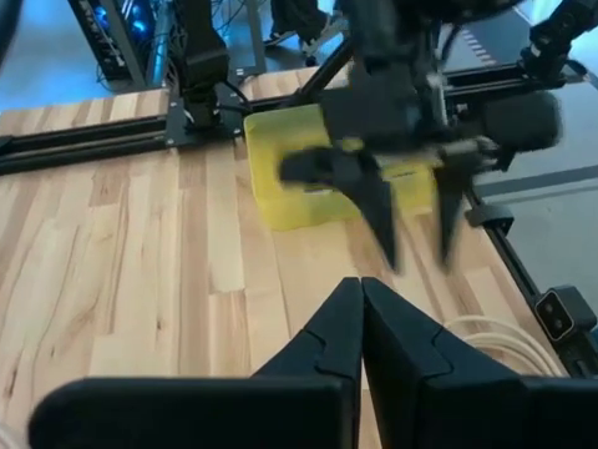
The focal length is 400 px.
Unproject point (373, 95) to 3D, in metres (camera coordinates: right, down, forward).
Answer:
(0.046, -0.080, 0.248)

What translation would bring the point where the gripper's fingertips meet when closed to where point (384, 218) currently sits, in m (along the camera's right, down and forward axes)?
(0.046, -0.024, 0.185)

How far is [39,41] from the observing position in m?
2.977

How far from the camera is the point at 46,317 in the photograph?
1.641 ft

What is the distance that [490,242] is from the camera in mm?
507

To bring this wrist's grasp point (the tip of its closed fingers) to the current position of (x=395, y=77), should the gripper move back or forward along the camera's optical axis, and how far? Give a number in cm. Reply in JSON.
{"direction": "forward", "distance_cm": 13.9}

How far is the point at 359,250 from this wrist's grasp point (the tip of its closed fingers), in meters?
0.416

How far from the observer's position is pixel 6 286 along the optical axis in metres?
0.536

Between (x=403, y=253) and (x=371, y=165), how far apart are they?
25.3 centimetres

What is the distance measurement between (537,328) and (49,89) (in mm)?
2938

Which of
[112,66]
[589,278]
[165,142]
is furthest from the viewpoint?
[112,66]

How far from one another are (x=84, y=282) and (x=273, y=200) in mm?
264

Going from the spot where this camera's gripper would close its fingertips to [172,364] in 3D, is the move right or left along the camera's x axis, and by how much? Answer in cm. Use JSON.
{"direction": "left", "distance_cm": 15.4}

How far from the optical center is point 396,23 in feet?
0.801

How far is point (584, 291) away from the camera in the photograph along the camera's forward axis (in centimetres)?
137.5

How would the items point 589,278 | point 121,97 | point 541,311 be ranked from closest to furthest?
point 541,311, point 121,97, point 589,278

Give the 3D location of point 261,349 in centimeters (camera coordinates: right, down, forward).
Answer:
(-4.1, 13.8, 44.6)

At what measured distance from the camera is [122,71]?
233.8 centimetres

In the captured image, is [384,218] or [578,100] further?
[578,100]

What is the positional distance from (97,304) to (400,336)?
513 mm

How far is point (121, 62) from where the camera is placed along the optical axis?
2.320 meters

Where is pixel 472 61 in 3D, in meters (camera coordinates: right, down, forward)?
(1.042, -0.972, 2.347)

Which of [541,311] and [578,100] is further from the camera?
[578,100]

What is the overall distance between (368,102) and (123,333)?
1.278 feet

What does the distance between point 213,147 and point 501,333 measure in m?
0.507

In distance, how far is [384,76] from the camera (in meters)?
0.247
